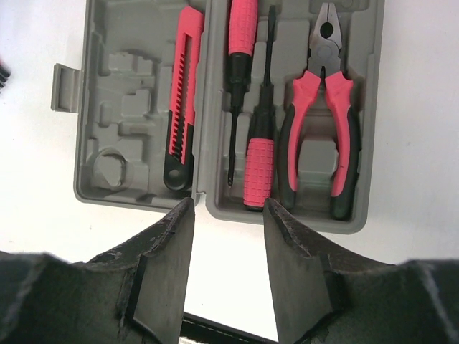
### Operator question: is the red-grip screwdriver @ (x=241, y=49) to the gripper's left in this view? Write 1 for yes and 0 for no.
0

### To grab the red-handled screwdriver @ (x=260, y=152), do I steer left or right? Answer in a sentence.
Compared with the jaws, the red-handled screwdriver @ (x=260, y=152) is off to the right.

### Please report the left/right offset of the grey tray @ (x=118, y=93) from the gripper. (in cm) Answer in a sentence.
Relative to the jaws, the side-to-side position of the grey tray is 10.4 centimetres to the left.

### How much reach is still needed along the approach axis to get level with the grey tray (cm)? Answer in a sentence.
The gripper's remaining advance to be level with the grey tray is 14.2 centimetres.

### How far forward of the tool tip is the red-handled screwdriver @ (x=260, y=152), along the tool axis (cm)? Answer in a sentence.
The approach depth from the fingertips to the red-handled screwdriver @ (x=260, y=152) is about 6.6 centimetres.

### Estimate how much forward motion is left before the fingertips come level with the red-grip screwdriver @ (x=241, y=49). (in cm) Answer in a sentence.
In the pointing direction, the distance still to close between the jaws and the red-grip screwdriver @ (x=241, y=49) is 13.2 centimetres.

